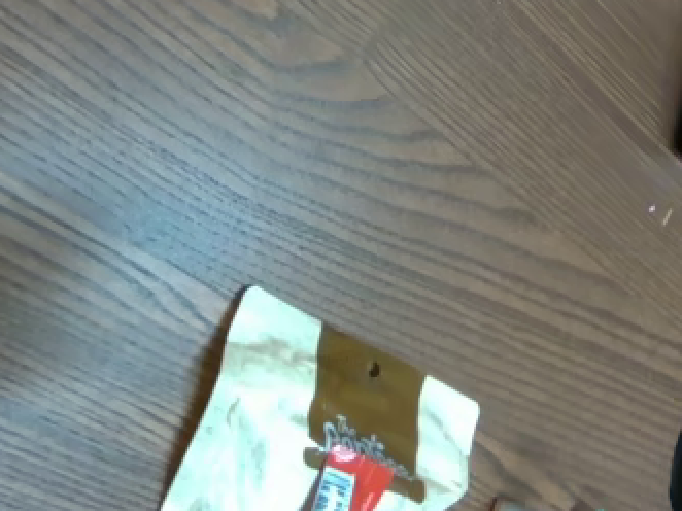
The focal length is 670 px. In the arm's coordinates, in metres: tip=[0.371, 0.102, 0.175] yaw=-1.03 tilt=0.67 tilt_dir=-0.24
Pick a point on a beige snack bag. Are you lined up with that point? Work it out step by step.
Beige snack bag: at (314, 392)
Spot straight below the gripper: (76, 293)
Offset right in the picture ~ 0.094 m
Offset up in the picture ~ -0.045 m
Picture right, in the arm's axes = (cos(yaw), sin(yaw)) = (cos(-1.03), sin(-1.03)) = (0.515, -0.857)
Picture up, in the arm's axes = (-sin(yaw), cos(yaw)) = (0.857, 0.515)
Move = offset right * picture right + offset up * picture up = 0.094 * (0.515, -0.857) + (-0.045) * (0.857, 0.515) = (0.010, -0.104) m
Goal = tip + move = (0.371, 0.102) + (0.010, -0.104) = (0.381, -0.002) m
Length of the move = sqrt(0.010**2 + (-0.104)**2) = 0.104 m
Lined up (within 0.02 m)? 0.104 >= 0.02, so no
